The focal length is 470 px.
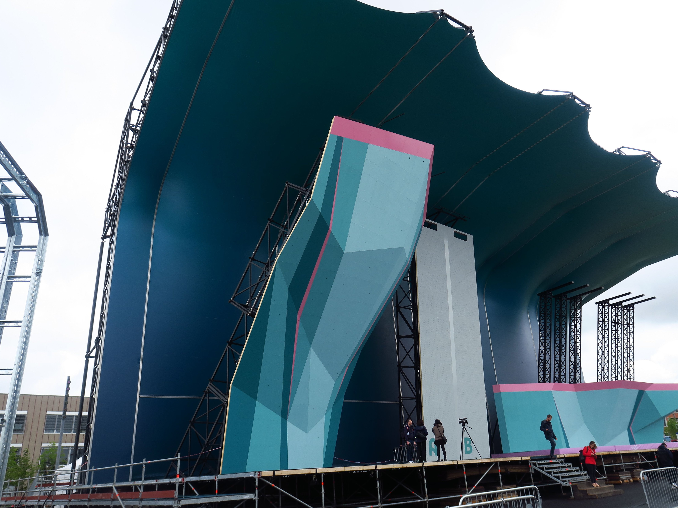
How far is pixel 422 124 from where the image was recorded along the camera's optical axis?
59.9 feet

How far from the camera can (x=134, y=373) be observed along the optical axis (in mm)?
16274

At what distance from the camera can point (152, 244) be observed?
58.2 ft

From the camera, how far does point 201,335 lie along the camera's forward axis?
17.7 metres

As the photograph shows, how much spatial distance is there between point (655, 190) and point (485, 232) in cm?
884

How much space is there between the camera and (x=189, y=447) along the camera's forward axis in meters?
15.5

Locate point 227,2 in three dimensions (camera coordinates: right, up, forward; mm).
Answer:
(-3191, 7193, 13646)

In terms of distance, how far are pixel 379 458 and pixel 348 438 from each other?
5.80ft

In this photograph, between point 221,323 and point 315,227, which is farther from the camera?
point 221,323

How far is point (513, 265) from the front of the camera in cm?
2912

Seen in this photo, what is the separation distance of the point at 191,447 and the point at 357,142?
1170 cm

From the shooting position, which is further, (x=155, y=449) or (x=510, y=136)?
(x=510, y=136)

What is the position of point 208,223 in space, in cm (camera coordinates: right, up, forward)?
(-513, 119, 1875)

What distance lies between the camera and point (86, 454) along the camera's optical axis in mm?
15147

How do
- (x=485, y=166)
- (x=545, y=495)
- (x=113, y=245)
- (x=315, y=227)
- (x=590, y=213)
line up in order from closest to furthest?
(x=315, y=227), (x=545, y=495), (x=113, y=245), (x=485, y=166), (x=590, y=213)

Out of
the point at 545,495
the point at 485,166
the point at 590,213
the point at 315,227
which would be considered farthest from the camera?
the point at 590,213

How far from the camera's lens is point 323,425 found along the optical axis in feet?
42.2

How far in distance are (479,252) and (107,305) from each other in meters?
18.6

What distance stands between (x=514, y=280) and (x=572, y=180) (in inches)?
352

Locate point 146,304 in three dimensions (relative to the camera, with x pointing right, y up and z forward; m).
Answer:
(-6.86, -1.80, 17.10)

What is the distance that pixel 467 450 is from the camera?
59.7 feet

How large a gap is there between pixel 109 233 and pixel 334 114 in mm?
10380

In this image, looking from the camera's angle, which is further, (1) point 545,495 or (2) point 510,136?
(2) point 510,136
